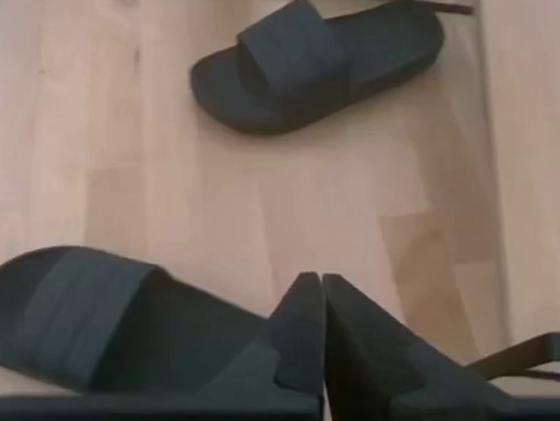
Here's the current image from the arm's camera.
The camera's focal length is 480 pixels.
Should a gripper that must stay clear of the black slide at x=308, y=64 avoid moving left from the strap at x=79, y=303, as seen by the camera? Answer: no
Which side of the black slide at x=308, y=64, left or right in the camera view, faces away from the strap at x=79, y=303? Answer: right
